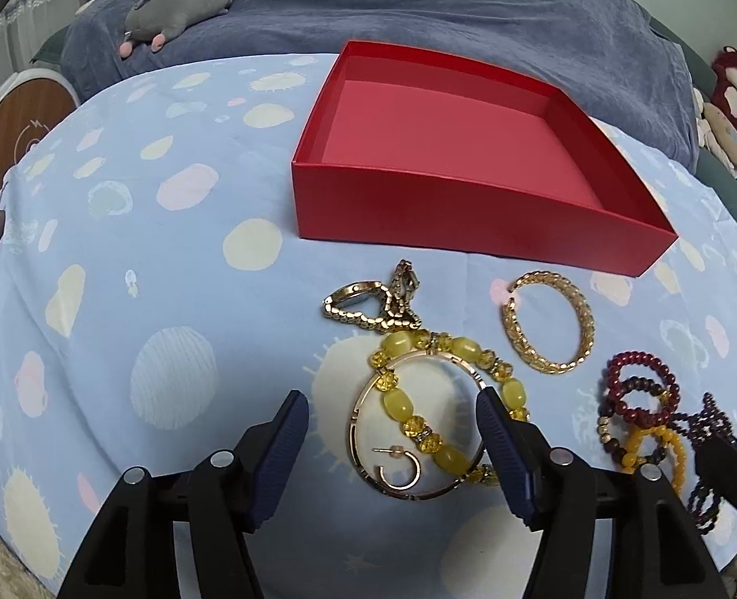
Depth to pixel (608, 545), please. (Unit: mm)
92 mm

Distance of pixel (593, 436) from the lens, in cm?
12.4 cm

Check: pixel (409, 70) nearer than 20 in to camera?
yes

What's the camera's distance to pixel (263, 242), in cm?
16.7 cm

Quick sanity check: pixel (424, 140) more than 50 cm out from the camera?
no

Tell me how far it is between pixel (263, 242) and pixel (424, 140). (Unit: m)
0.153 m

